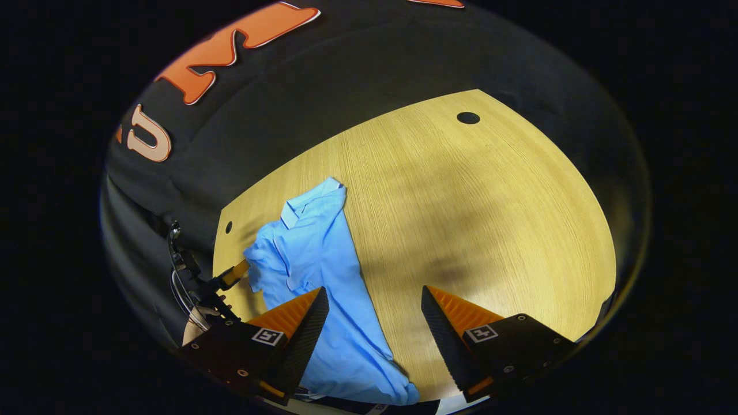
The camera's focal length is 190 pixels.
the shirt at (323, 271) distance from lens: 29 centimetres
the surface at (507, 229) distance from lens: 21 centimetres
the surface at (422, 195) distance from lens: 29 centimetres
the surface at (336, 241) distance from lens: 31 centimetres
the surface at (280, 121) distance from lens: 36 centimetres
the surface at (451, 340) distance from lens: 7 centimetres
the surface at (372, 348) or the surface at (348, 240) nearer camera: the surface at (372, 348)
